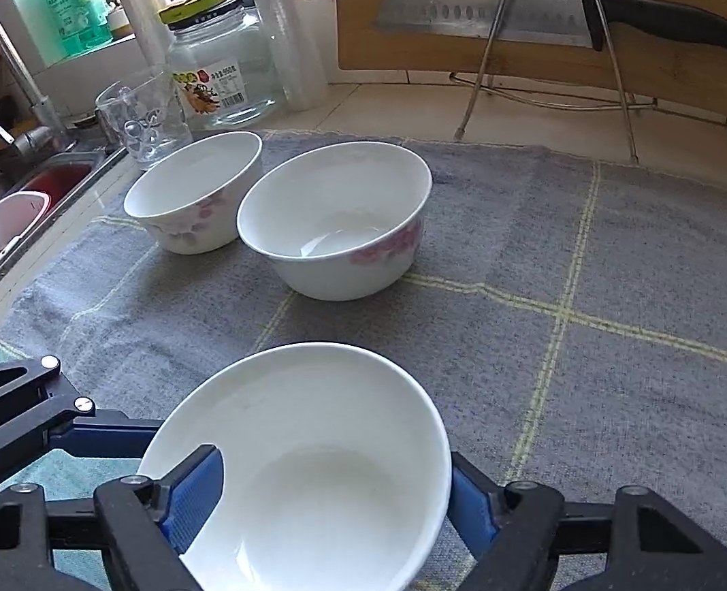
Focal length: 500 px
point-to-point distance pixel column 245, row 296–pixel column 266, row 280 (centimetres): 2
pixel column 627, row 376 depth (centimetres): 23
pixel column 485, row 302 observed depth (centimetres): 28
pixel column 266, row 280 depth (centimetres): 33
